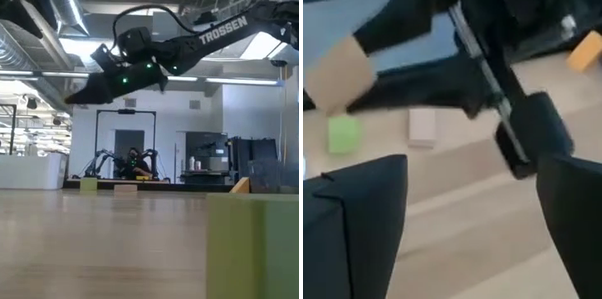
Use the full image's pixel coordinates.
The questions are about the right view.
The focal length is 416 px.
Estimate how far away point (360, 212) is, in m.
0.068
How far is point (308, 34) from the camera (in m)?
1.660
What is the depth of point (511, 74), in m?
0.235
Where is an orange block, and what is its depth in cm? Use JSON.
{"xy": [589, 51], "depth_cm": 60.0}
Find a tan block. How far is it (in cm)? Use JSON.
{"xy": [422, 127], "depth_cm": 47.0}
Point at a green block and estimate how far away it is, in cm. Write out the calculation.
Pixel: (344, 134)
Edges: (328, 134), (360, 134)
Size in pixels = 360 - 328 = 32 px
True size ≈ 3.3 cm
Distance = focal length × true size / size in pixels = 416 × 3.3 / 32 = 42.9 cm
